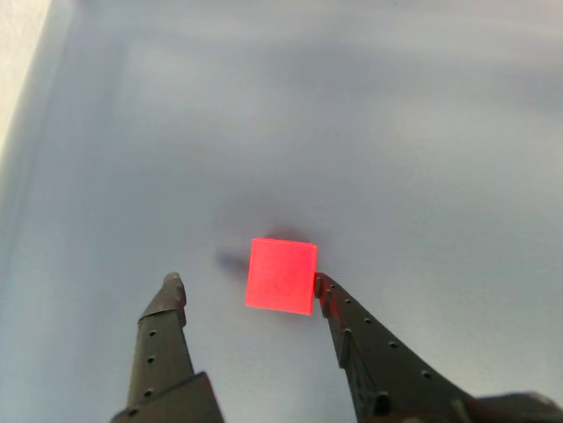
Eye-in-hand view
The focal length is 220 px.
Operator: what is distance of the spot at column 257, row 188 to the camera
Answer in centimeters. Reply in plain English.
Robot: The camera is separated from the spot at column 257, row 188 by 15.1 centimeters.
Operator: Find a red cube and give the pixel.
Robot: column 281, row 276
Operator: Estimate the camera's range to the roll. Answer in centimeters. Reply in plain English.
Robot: The camera can't see the roll from here.
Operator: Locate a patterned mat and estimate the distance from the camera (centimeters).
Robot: I can't answer that: there isn't a patterned mat in the photo.
